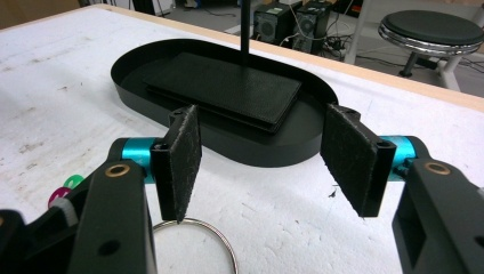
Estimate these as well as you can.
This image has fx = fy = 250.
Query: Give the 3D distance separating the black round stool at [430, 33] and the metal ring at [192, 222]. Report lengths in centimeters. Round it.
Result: 96 cm
